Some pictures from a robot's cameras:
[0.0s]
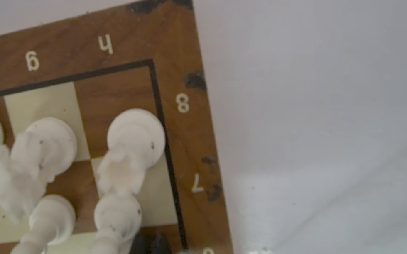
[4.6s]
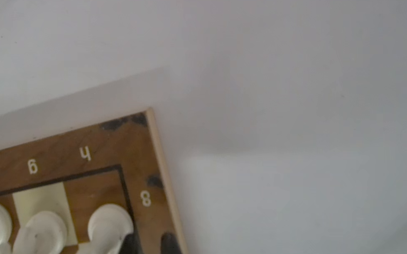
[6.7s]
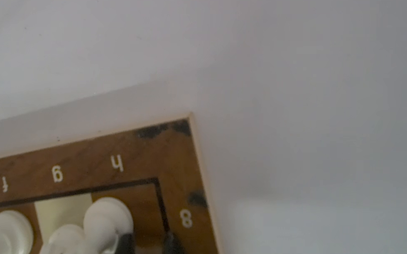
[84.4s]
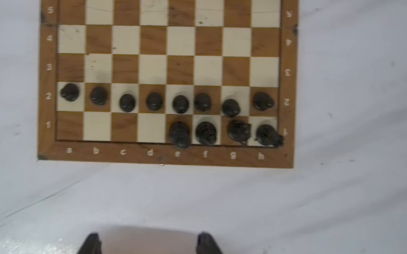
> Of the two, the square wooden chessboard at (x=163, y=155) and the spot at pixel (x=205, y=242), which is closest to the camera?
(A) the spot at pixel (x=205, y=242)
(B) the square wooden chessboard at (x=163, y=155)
(A) the spot at pixel (x=205, y=242)
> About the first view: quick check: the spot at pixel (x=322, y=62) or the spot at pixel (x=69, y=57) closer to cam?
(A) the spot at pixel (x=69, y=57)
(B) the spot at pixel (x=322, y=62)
(A) the spot at pixel (x=69, y=57)
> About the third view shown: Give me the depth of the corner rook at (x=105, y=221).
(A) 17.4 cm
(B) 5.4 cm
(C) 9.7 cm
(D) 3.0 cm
(C) 9.7 cm
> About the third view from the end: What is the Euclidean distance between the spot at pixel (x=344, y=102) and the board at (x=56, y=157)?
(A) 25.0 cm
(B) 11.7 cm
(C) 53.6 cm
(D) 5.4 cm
(B) 11.7 cm
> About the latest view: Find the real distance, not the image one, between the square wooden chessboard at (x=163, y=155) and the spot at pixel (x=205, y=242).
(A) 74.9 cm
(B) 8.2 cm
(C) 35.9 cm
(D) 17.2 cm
(D) 17.2 cm
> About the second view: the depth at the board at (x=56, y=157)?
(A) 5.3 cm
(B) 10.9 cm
(B) 10.9 cm
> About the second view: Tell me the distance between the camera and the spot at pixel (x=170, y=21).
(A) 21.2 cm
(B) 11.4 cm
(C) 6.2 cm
(B) 11.4 cm
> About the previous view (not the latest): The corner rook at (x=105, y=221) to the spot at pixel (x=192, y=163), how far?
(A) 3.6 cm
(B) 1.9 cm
(A) 3.6 cm
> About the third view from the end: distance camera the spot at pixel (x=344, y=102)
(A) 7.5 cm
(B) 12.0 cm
(B) 12.0 cm
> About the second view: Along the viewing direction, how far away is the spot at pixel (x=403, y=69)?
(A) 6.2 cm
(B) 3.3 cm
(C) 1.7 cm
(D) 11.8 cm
(D) 11.8 cm
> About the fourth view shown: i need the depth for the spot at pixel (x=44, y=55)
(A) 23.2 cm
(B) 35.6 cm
(A) 23.2 cm
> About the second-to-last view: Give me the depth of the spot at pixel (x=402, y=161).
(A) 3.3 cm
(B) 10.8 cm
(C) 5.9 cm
(B) 10.8 cm
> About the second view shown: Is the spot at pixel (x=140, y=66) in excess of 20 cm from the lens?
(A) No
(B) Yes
(A) No
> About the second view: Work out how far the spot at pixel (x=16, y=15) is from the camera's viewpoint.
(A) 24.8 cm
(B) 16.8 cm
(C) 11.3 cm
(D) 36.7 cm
(C) 11.3 cm
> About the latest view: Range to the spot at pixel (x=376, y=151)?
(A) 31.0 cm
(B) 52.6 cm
(A) 31.0 cm
